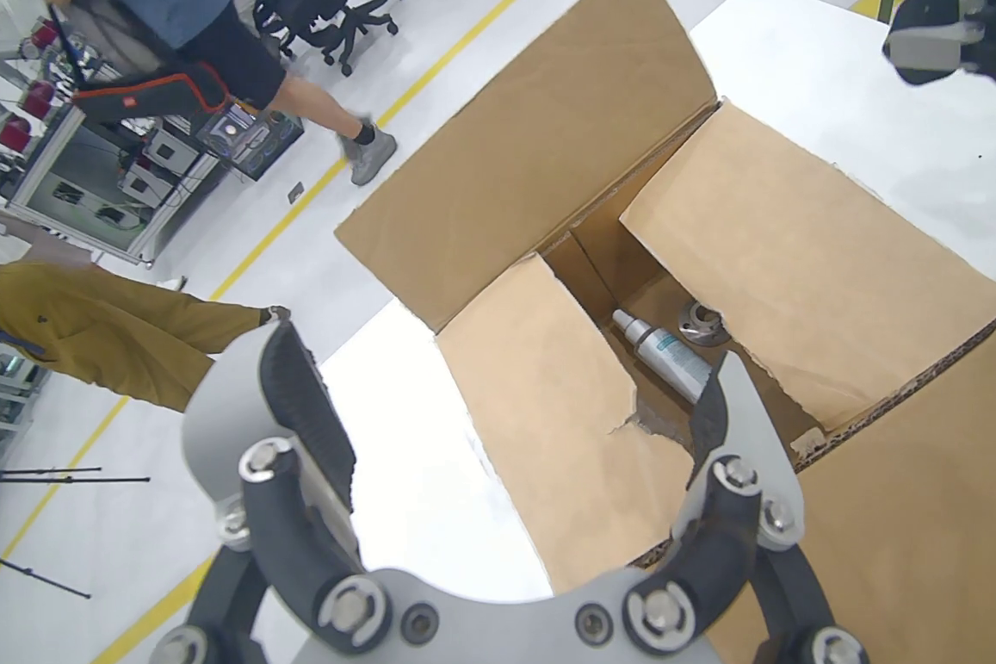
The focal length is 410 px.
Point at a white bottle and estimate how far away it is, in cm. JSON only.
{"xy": [665, 354], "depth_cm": 39.1}
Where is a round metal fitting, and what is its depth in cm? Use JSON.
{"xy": [701, 320], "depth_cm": 40.8}
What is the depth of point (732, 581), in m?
0.066
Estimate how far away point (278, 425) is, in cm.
8.8
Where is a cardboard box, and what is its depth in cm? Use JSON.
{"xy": [537, 126], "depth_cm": 31.4}
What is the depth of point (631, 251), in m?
0.401
